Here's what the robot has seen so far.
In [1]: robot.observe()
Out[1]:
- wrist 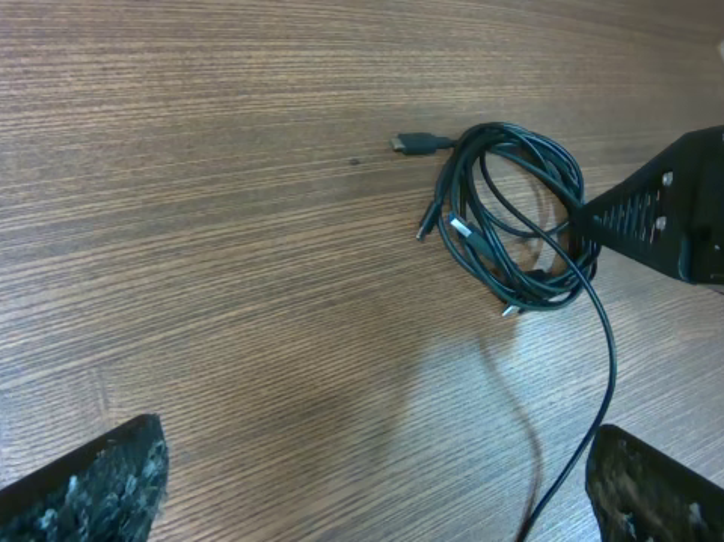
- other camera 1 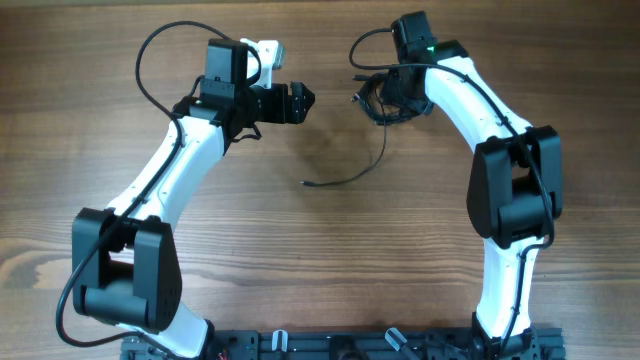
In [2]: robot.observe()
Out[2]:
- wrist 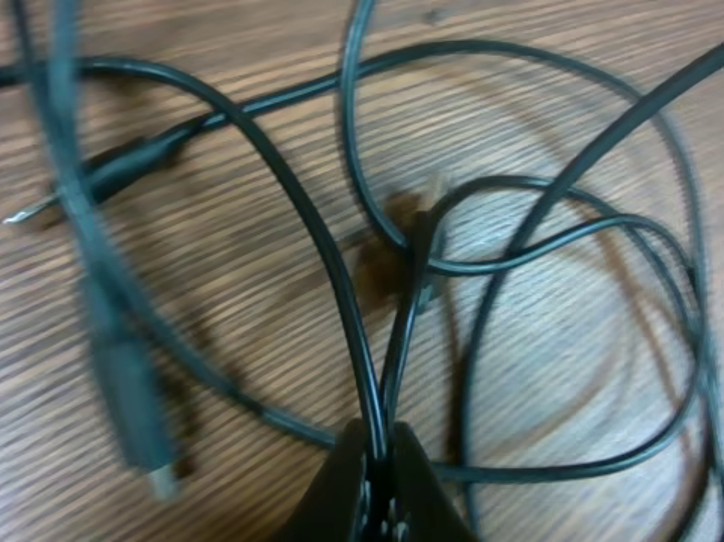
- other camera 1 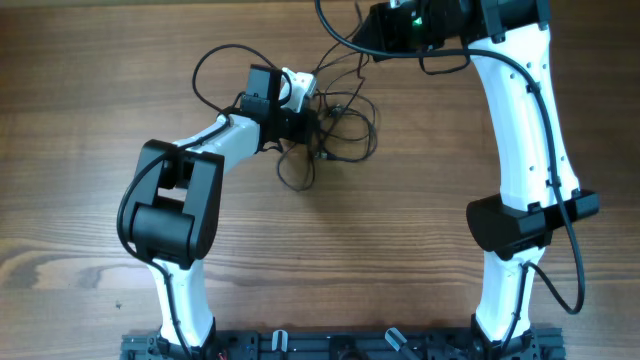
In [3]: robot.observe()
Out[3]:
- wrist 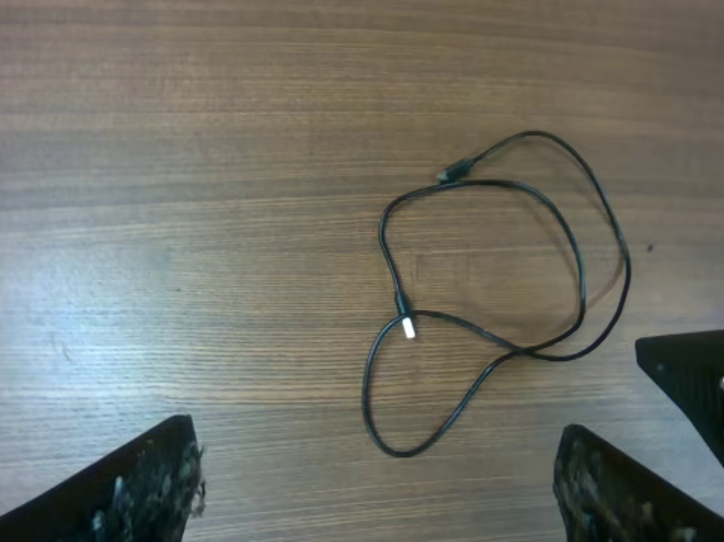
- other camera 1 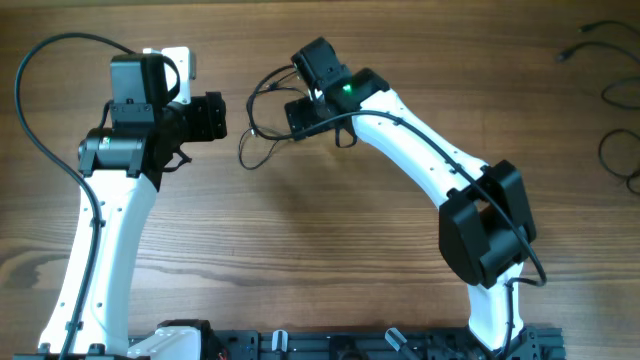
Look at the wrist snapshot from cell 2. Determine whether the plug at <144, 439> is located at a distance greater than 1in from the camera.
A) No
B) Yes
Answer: B
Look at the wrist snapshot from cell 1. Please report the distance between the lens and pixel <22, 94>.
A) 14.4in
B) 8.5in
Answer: B
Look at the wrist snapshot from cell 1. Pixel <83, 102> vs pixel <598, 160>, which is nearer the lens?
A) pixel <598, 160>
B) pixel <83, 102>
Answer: B
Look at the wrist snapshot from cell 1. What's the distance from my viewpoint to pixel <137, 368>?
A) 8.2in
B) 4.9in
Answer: A
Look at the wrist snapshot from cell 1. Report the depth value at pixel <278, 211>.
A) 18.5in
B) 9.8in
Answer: B
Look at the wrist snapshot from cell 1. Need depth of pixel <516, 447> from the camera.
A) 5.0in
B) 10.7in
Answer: B
